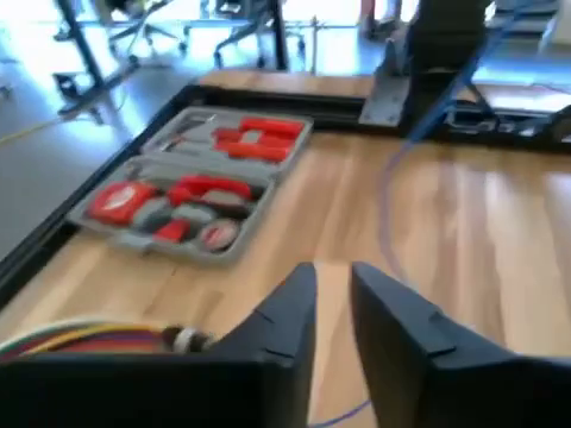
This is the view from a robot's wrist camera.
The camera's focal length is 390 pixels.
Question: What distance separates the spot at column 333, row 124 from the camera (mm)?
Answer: Approximately 541 mm.

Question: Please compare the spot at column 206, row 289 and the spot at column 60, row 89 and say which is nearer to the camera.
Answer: The spot at column 206, row 289.

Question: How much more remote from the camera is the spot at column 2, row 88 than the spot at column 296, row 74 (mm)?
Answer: Approximately 2335 mm.

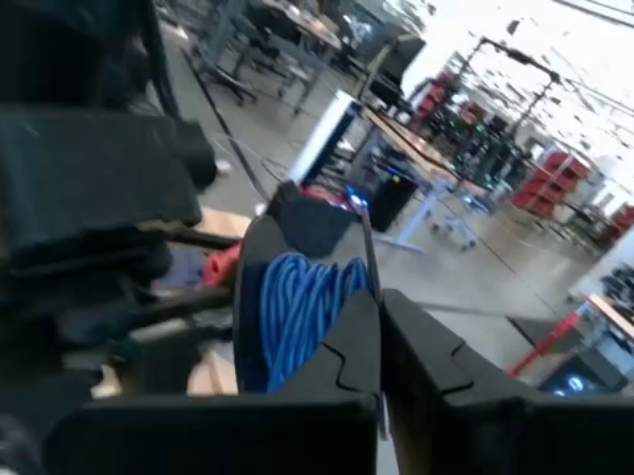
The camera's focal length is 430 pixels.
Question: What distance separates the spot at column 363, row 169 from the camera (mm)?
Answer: Approximately 3639 mm.

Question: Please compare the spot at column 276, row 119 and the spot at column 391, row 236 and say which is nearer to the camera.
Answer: The spot at column 391, row 236.

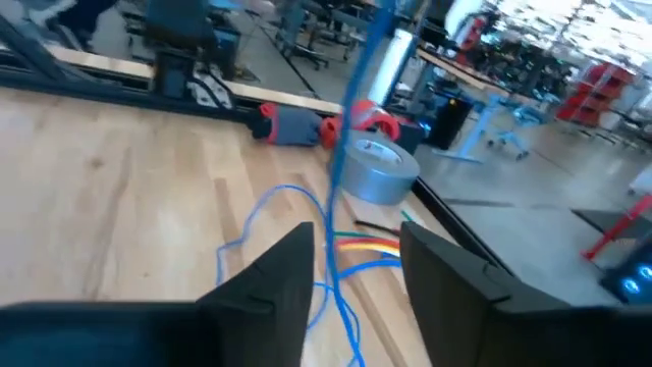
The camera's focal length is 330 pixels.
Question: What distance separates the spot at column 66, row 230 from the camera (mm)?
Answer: Approximately 268 mm.

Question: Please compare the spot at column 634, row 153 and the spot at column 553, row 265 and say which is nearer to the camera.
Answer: The spot at column 553, row 265.

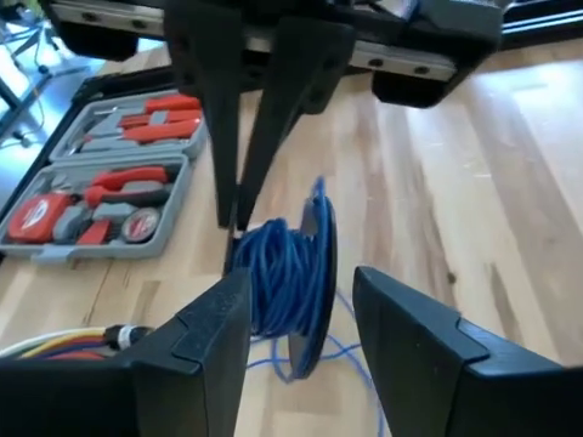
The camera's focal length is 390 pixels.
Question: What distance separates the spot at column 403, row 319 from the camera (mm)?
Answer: Approximately 75 mm.

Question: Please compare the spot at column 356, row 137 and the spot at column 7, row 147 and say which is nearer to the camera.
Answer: The spot at column 356, row 137.

